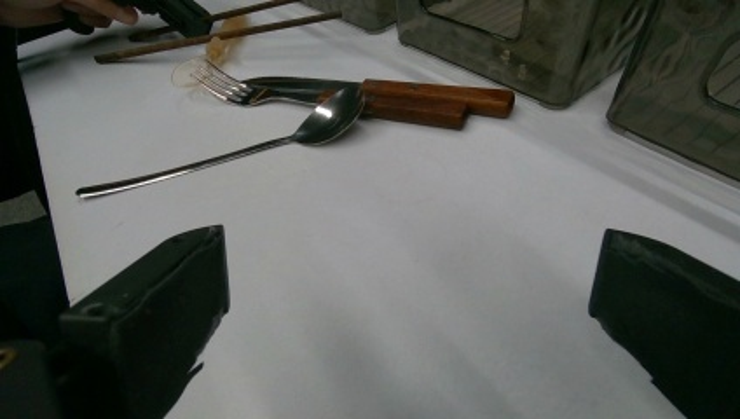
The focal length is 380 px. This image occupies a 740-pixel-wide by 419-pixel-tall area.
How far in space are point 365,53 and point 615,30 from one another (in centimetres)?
16.8

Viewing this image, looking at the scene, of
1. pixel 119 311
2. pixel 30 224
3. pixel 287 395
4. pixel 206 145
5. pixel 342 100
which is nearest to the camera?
pixel 119 311

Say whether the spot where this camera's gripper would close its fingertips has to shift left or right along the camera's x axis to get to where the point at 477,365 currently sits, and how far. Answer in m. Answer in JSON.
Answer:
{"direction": "right", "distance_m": 0.029}

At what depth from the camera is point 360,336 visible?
14.6 centimetres

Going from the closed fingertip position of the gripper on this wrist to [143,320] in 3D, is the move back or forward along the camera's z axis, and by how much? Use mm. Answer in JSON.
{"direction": "back", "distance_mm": 56}

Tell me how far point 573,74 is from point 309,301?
182mm

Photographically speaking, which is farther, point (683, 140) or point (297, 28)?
point (297, 28)

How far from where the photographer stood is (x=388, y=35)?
0.31m

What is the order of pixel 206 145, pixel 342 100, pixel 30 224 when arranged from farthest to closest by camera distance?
1. pixel 30 224
2. pixel 206 145
3. pixel 342 100

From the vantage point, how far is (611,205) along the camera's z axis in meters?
0.17

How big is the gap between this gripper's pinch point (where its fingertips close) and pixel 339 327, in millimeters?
59

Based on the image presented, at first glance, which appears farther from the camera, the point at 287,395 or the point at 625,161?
the point at 625,161

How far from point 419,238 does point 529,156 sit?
0.254 ft

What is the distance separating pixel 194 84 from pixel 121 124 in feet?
0.21

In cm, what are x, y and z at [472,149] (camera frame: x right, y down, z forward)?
(5.6, -3.3, 20.8)

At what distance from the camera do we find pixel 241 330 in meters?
0.15

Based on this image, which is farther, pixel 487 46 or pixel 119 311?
pixel 487 46

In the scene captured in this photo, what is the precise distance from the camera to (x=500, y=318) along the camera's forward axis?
0.469ft

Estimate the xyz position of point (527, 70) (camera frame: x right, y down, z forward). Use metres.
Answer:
(0.092, -0.081, 0.220)

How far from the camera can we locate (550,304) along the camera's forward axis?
5.66 inches

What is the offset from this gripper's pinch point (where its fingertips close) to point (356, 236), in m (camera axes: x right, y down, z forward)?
(-0.015, 0.006, 0.067)

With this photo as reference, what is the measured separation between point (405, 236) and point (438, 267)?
0.88 inches

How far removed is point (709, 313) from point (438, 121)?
0.573 feet

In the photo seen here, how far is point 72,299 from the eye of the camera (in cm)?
18.0

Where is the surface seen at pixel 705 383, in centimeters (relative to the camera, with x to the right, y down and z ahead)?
(5.6, 2.9, 6.3)

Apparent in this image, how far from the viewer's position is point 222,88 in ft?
0.94

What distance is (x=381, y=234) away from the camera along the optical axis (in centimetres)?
17.8
